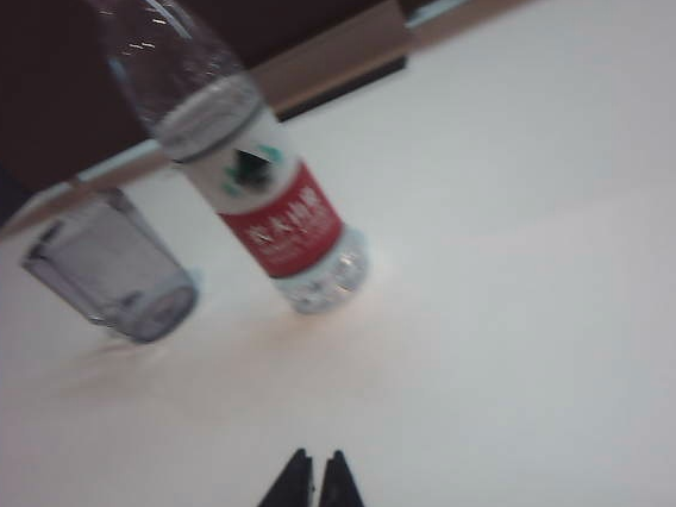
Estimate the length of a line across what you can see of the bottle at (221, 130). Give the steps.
Actual span ≈ 5.8 cm
Opposite edges: (176, 163), (264, 101)
Span in pixels = √((264 - 176)² + (163 - 101)²) = 108 px
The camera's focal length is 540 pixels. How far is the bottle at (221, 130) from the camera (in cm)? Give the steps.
Distance from the camera = focal length · actual span / span in pixels = 540 · 5.8 / 108 = 29.0 cm
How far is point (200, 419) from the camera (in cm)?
33.8
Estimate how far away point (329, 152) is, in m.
0.552
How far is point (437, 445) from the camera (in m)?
0.242
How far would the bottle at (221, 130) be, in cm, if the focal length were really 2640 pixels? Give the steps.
Distance from the camera = focal length · actual span / span in pixels = 2640 · 5.8 / 108 = 141.8 cm
